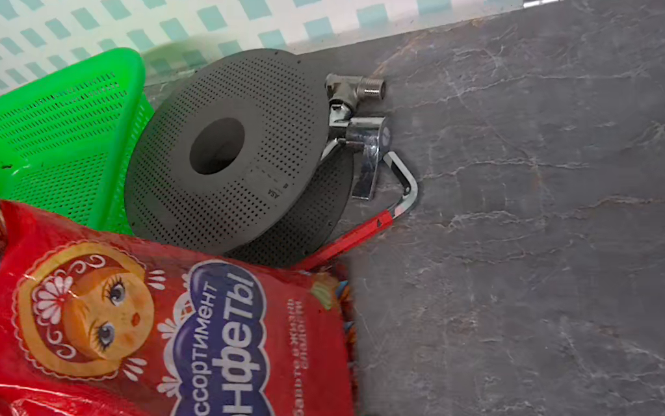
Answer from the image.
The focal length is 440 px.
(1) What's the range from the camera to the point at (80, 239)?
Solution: Approximately 22.4 centimetres.
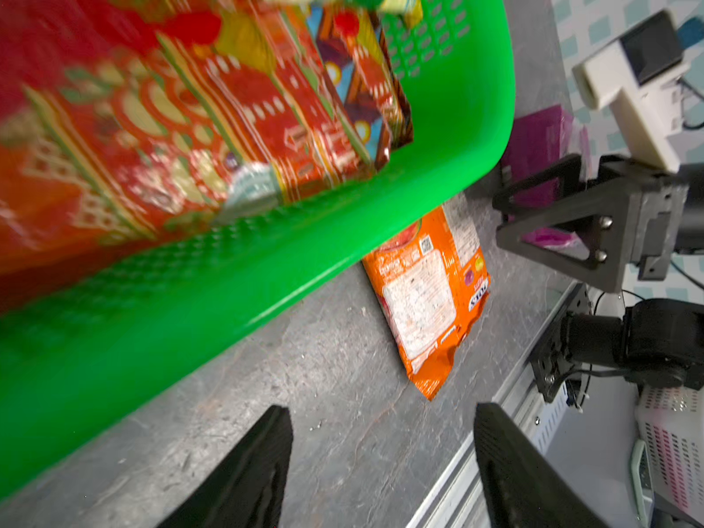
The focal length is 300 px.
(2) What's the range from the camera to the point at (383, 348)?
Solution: Approximately 22.5 centimetres.
